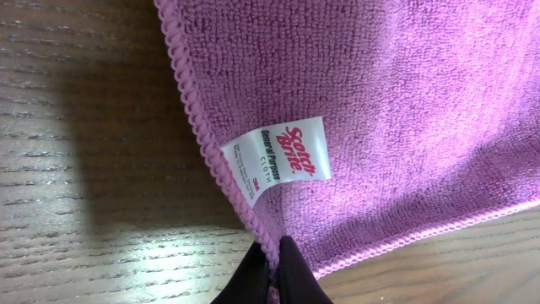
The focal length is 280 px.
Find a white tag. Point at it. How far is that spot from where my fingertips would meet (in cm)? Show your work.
Where the fingertips would meet: at (269, 249), depth ≈ 9.5 cm
White tag: at (276, 155), depth ≈ 8.9 cm
Ahead = object depth - fingertip depth = 8.9 - 9.5 = -0.6 cm
Right of the fingertips ≈ 0.2 cm
Down from the fingertips ≈ -3.3 cm
Straight-line distance = sqrt(ahead^2 + right^2 + down^2) = sqrt((-0.6)^2 + 0.2^2 + (-3.3)^2) = 3.4 cm
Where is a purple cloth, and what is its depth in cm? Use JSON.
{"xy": [413, 72], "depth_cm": 10.0}
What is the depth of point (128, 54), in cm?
7.0
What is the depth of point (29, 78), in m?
0.064
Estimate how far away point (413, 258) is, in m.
0.147
